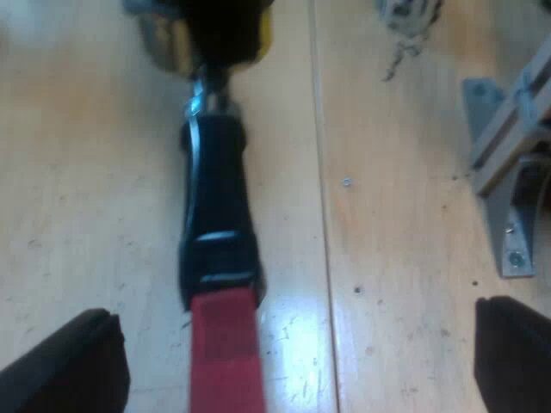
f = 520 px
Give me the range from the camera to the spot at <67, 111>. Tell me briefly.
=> Maybe 36.2 cm.
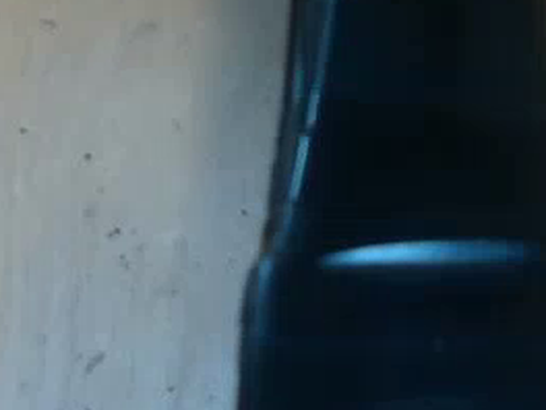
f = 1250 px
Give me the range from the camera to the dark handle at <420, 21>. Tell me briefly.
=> Maybe 10.1 cm.
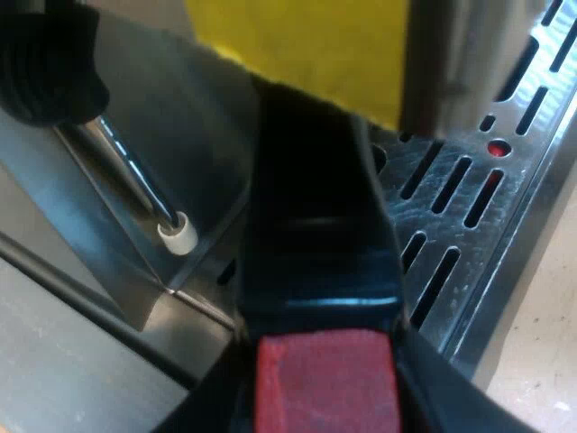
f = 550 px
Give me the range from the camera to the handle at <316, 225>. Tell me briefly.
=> Maybe 9.0 cm.
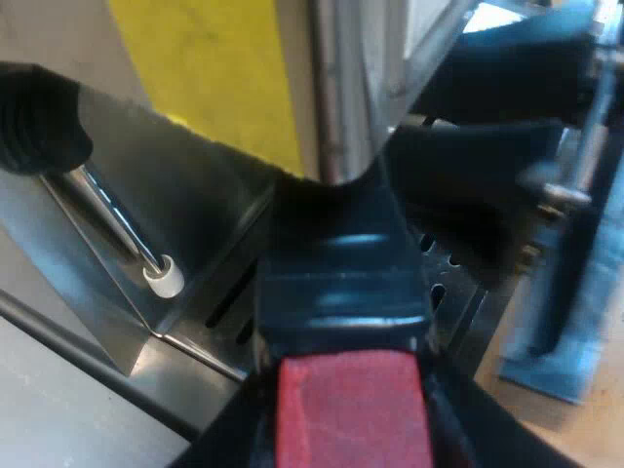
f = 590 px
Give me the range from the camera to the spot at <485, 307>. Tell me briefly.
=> Maybe 25.5 cm.
